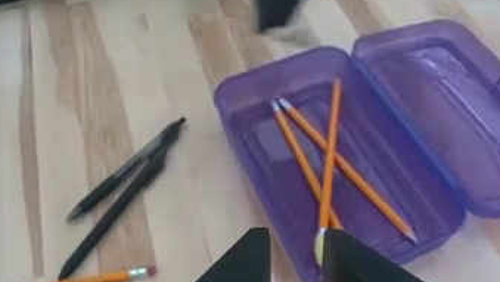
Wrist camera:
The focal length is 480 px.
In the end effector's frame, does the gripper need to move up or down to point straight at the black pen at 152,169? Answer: To aim directly at the black pen at 152,169, the end effector must shift, in its own frame, down.
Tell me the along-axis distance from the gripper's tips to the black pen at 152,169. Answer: Depth-wise, along the approach, the black pen at 152,169 lies in front of the fingers by 310 mm.
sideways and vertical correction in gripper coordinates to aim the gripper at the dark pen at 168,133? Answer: Aligning the claw with the dark pen at 168,133 in the end effector's frame takes 89 mm left and 79 mm down.
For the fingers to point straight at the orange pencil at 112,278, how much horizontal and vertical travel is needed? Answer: Relative to where the gripper currently aims, the orange pencil at 112,278 lies 120 mm left and 163 mm down.
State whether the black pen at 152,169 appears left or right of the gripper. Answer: To grasp the black pen at 152,169, the jaws have to slide left.
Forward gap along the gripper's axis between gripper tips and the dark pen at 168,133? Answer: Depth-wise, along the approach, the dark pen at 168,133 lies in front of the fingers by 345 mm.
